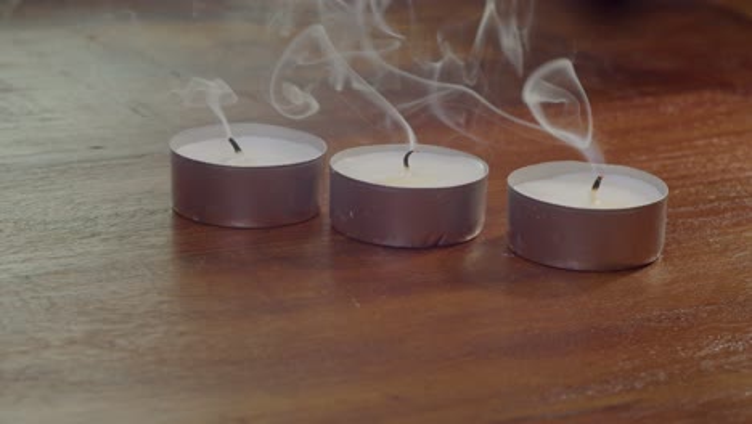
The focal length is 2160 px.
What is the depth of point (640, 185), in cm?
53.6
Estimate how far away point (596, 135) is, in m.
0.628
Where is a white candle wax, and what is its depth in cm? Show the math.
Position in the image: (418, 169)
Edges: (331, 163), (487, 171)
Size in the image = sqrt((487 - 331)**2 + (171 - 163)**2) = 156 px
Real size ~ 3.9 cm
Depth = focal length * real size / size in the image = 2160 * 3.9 / 156 = 54.0 cm
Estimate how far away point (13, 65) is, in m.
0.679
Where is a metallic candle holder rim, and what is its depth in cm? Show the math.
Position in the image: (585, 224)
Edges: (508, 216), (664, 233)
Size in the image = sqrt((664 - 508)**2 + (233 - 216)**2) = 157 px
Real size ~ 3.7 cm
Depth = focal length * real size / size in the image = 2160 * 3.7 / 157 = 50.9 cm
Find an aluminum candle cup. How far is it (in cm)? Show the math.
Position in the image: (407, 195)
Edges: (330, 193), (484, 199)
Size in the image = sqrt((484 - 330)**2 + (199 - 193)**2) = 154 px
Real size ~ 3.7 cm
Depth = focal length * real size / size in the image = 2160 * 3.7 / 154 = 51.9 cm
